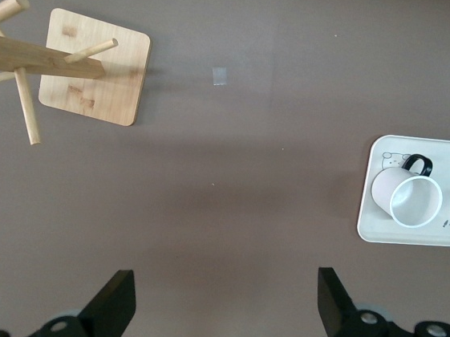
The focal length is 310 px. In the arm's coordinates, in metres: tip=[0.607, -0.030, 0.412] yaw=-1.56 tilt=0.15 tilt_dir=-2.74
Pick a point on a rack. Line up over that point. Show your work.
Rack: at (93, 67)
Where the gripper would land: (228, 141)
Offset right in the picture ≈ -0.204 m
Offset up in the picture ≈ 0.132 m
Picture right, in the arm's axes = (cos(yaw), sin(yaw)) = (cos(-1.56), sin(-1.56)) = (0.011, -1.000)
Picture up, in the arm's axes = (-sin(yaw), cos(yaw)) = (1.000, 0.011)
Move = offset right × picture right + offset up × picture up = -0.204 × (0.011, -1.000) + 0.132 × (1.000, 0.011) = (0.130, 0.205) m
New position = tip + move = (0.607, -0.030) + (0.130, 0.205) = (0.737, 0.175) m
Distance to move = √(0.130² + 0.205²) = 0.243 m
Lined up to begin with (within 0.02 m)? 0.243 ≥ 0.02, so no
